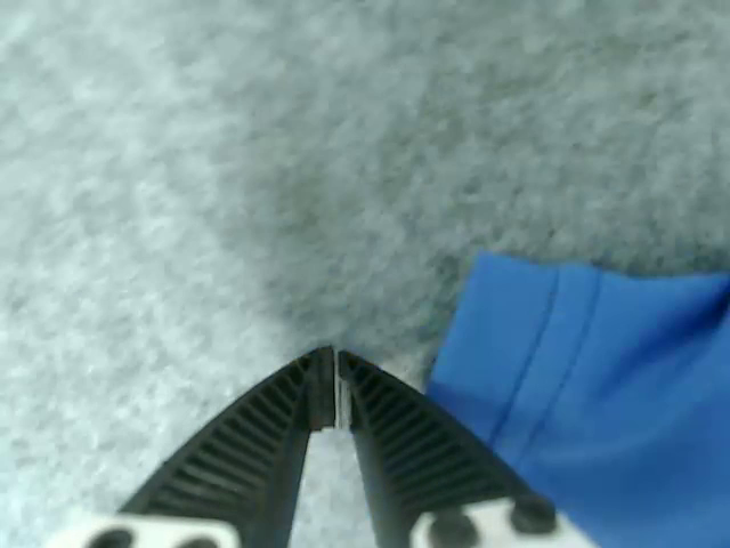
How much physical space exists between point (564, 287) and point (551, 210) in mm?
17

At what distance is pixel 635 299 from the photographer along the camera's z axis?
113 mm

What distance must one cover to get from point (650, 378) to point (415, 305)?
2.19 inches

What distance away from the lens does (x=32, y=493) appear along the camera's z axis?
145 millimetres

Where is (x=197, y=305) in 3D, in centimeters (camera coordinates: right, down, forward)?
(-4.0, 0.7, 12.6)

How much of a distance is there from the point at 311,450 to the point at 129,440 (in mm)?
49

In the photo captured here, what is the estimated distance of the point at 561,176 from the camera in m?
0.114

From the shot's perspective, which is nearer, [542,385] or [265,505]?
[265,505]

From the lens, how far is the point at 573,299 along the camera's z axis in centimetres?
11.5

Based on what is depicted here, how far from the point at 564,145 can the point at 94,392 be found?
12.9 centimetres

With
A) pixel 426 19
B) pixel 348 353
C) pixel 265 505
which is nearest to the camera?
pixel 265 505

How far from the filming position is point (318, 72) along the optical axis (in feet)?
0.354

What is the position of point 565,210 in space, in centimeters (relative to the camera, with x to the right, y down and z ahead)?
(4.6, -1.4, 11.6)

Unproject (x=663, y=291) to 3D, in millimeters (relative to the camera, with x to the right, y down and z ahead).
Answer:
(66, 4, 113)

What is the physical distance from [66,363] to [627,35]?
15.0cm

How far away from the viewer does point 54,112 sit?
0.369 ft

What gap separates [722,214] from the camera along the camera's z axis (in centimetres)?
11.5

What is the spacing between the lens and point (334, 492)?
0.142 metres

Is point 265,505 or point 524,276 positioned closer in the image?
point 265,505

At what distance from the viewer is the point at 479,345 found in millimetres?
119

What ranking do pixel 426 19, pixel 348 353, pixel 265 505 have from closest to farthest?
pixel 265 505, pixel 426 19, pixel 348 353

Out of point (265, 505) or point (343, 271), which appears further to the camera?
point (343, 271)

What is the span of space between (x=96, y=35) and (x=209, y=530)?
98mm
